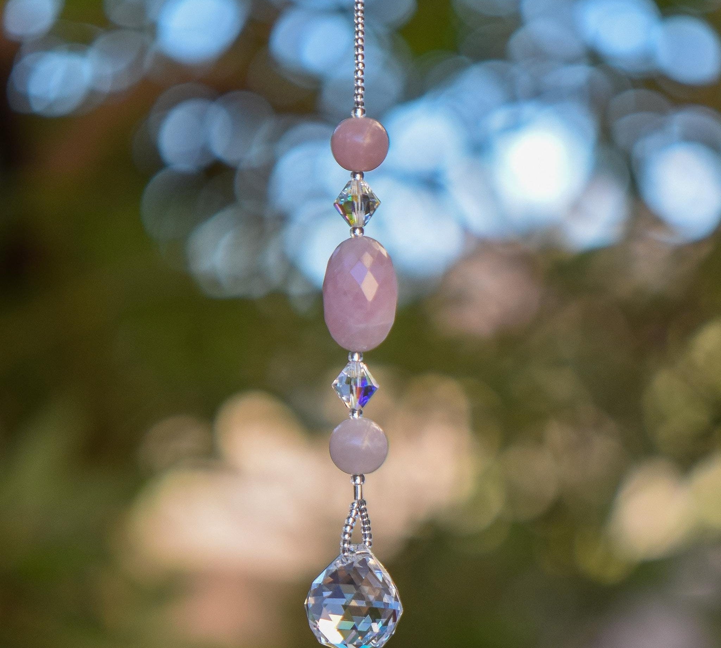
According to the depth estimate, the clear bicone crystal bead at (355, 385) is 21 cm from the camera.
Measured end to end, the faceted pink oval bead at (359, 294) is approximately 2 cm.
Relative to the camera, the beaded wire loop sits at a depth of 21 cm.
